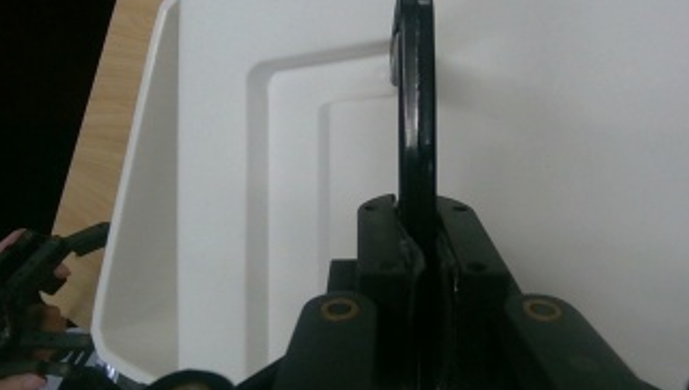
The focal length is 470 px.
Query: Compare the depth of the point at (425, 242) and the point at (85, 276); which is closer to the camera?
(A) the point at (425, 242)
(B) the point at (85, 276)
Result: (A) the point at (425, 242)
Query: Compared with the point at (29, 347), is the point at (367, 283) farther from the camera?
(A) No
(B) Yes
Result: (A) No
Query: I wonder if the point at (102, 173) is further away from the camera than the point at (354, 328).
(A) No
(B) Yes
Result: (B) Yes
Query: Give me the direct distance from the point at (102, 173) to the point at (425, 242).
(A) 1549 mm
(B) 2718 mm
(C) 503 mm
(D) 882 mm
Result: (C) 503 mm
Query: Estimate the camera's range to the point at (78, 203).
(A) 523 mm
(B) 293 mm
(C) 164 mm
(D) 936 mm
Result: (A) 523 mm
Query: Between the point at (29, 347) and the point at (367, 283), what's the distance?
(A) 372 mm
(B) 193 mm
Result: (A) 372 mm
